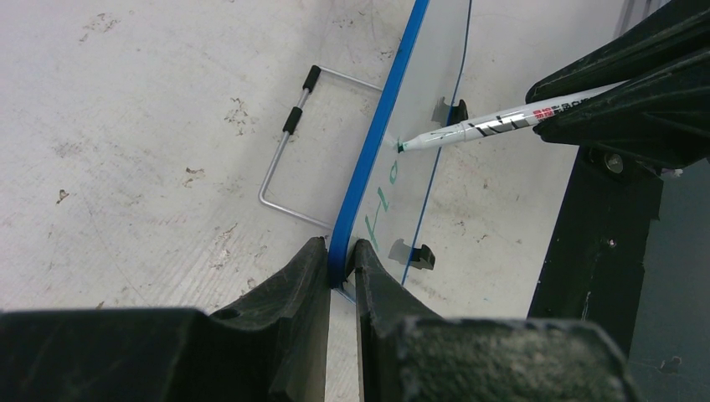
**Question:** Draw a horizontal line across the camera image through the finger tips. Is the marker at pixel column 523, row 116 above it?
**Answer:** Yes.

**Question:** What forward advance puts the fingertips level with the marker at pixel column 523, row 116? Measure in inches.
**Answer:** About 2.3 in.

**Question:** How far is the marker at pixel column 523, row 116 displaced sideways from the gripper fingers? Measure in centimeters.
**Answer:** 8.4 cm to the right.

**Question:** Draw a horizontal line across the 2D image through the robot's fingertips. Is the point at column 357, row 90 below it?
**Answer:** No.

